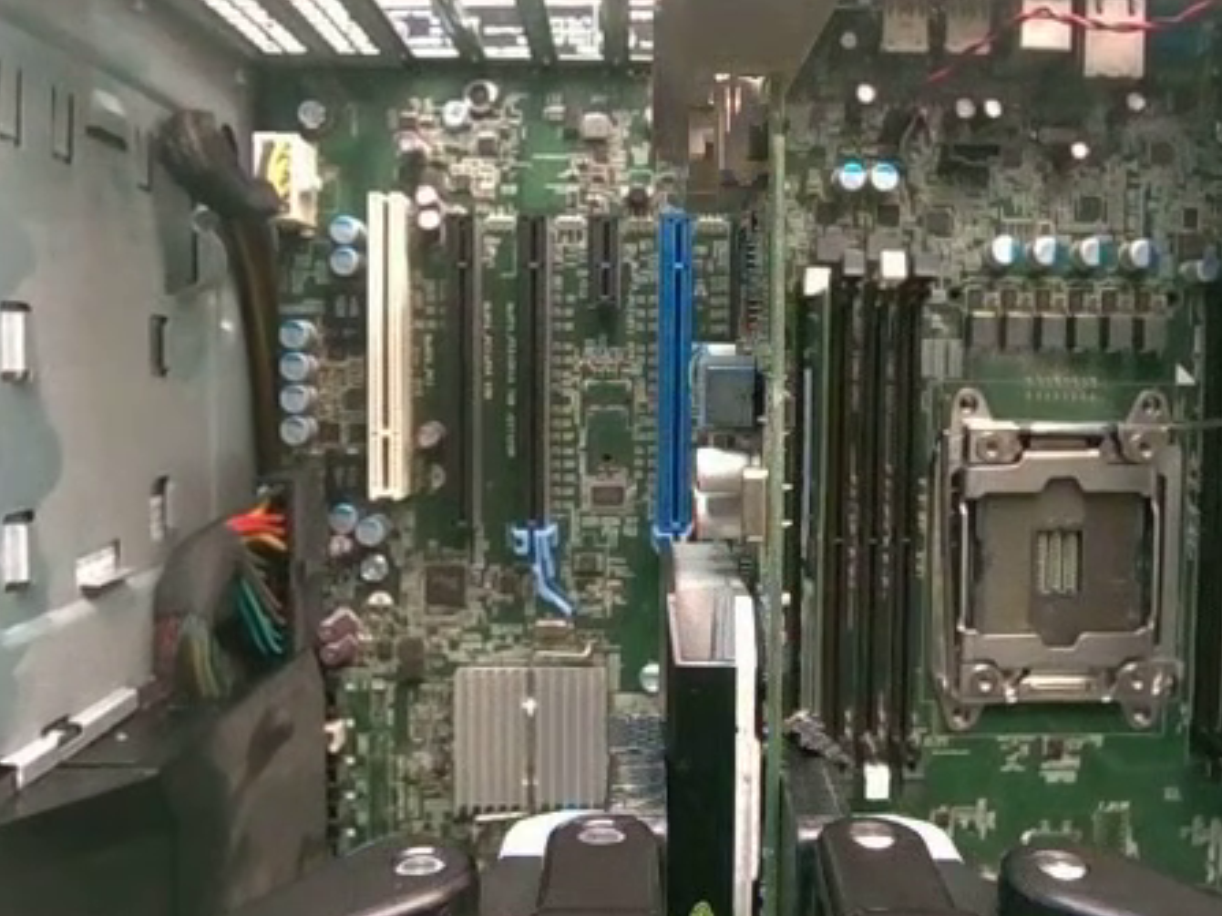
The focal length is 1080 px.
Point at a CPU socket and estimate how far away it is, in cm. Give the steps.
Pixel: (1056, 540)
Endpoints: (1055, 700), (1059, 423)
Apparent size = sqrt((1059 - 1055)^2 + (700 - 423)^2) = 277 px
True size: about 8.2 cm
Depth = focal length * true size / apparent size = 1080 * 8.2 / 277 = 32.0 cm
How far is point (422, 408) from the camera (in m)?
0.313
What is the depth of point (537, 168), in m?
0.313
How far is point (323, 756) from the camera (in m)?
0.297
